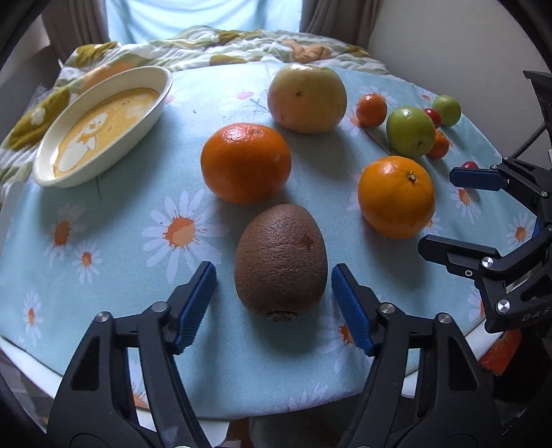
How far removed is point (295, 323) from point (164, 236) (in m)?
0.102

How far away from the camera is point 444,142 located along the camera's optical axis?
17.4 cm

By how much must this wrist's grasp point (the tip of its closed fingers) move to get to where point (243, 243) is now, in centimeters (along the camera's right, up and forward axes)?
(-1.5, 1.8, -2.6)

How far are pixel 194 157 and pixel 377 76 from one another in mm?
346

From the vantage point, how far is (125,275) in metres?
0.115

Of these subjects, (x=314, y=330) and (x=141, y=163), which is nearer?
(x=314, y=330)

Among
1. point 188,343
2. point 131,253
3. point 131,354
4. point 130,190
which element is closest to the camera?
point 188,343

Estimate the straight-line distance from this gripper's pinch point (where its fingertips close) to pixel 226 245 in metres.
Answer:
0.033

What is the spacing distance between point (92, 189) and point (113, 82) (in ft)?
0.597

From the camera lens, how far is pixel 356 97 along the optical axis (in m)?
0.238

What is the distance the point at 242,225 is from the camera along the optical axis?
14.1 centimetres

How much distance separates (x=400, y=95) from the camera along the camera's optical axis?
0.265m

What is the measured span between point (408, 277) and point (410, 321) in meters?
0.077

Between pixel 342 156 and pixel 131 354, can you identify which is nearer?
pixel 131 354

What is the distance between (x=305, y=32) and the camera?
102.2 cm

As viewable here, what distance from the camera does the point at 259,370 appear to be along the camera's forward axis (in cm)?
9.5

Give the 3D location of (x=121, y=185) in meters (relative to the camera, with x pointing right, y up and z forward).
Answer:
(-0.132, 0.021, 0.148)

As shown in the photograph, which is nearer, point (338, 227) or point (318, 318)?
point (318, 318)

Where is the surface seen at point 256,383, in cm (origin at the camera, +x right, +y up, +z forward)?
(-1.0, -9.8, 9.1)

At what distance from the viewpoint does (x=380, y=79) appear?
0.289 m

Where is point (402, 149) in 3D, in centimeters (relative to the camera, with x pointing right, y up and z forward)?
(12.4, 6.0, 17.4)

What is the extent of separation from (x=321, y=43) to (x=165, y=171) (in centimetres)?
100.5

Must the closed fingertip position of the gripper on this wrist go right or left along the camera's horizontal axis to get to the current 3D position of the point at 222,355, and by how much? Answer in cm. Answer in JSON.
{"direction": "left", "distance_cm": 2.9}

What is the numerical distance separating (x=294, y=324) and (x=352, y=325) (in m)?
0.042

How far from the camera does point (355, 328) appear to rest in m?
0.076

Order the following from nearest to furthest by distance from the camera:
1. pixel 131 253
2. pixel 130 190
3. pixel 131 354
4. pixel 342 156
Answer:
pixel 131 354 < pixel 131 253 < pixel 130 190 < pixel 342 156

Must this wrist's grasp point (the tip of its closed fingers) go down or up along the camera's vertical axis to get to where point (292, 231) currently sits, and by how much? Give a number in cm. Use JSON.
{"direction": "up", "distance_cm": 2.5}
